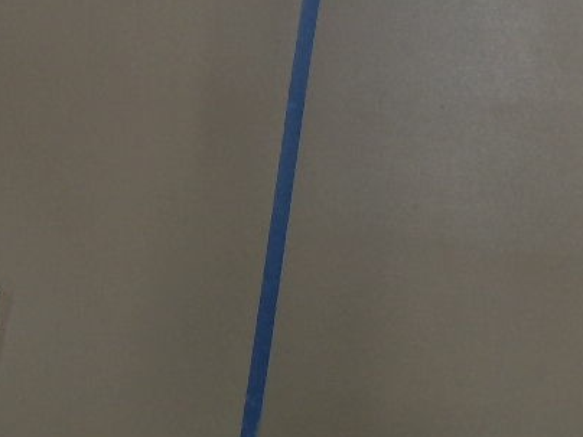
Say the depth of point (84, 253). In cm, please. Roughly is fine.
The depth is 39 cm.
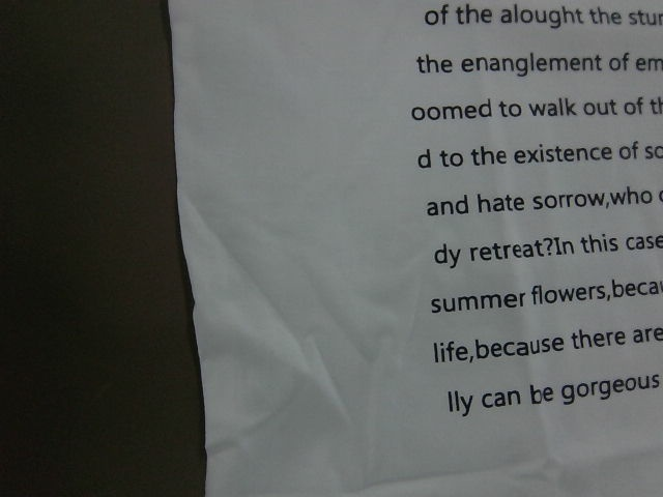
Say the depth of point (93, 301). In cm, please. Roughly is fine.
The depth is 21 cm.
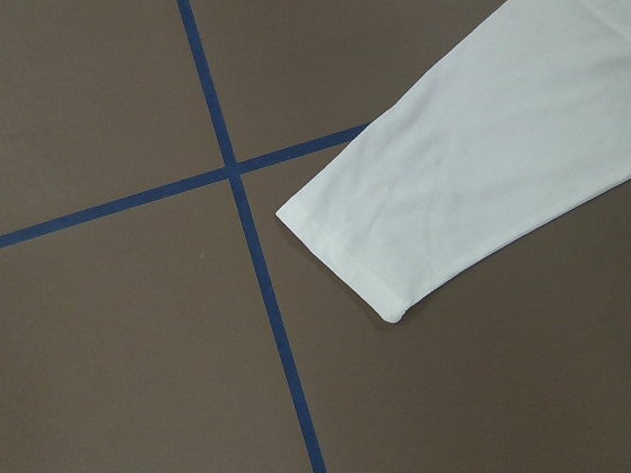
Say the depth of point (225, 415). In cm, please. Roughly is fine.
The depth is 41 cm.
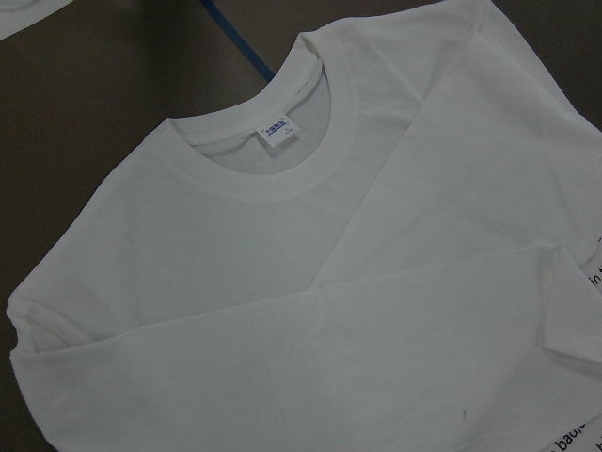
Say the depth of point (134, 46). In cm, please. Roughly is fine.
The depth is 39 cm.
